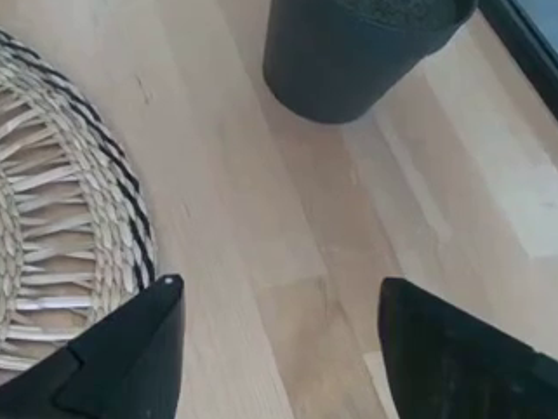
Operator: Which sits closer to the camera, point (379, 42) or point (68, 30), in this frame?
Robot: Point (379, 42).
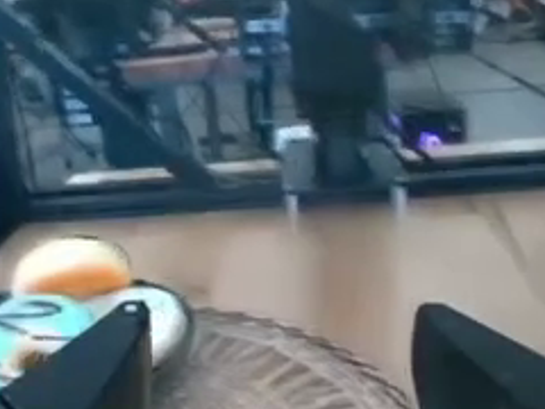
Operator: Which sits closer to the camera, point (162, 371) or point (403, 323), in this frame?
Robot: Point (162, 371).
